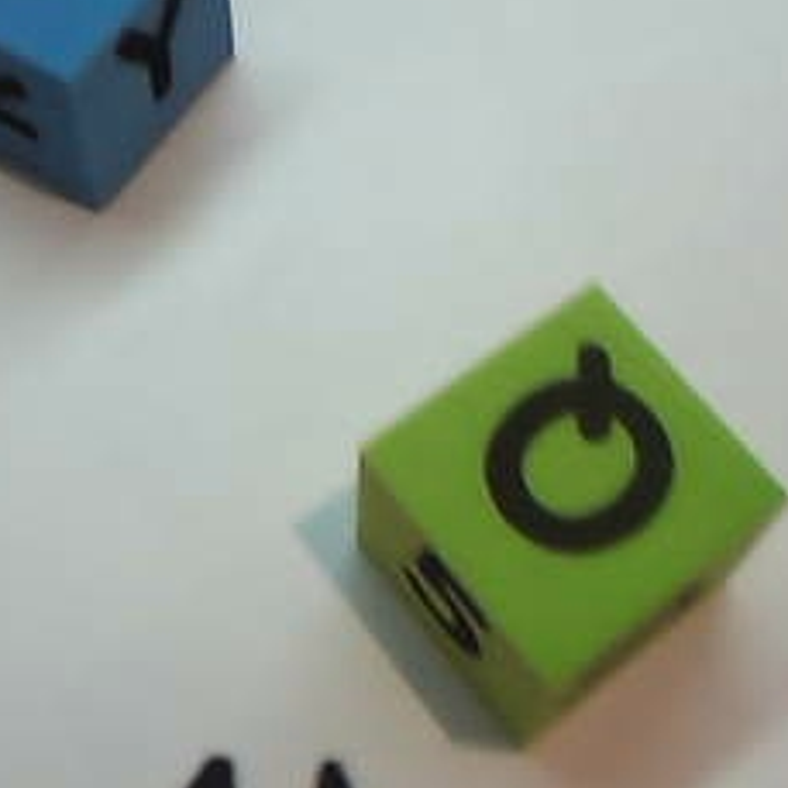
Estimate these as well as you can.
1. Could a parallel gripper set to 1 in close around the lime-green cube? Format: JSON
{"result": false}
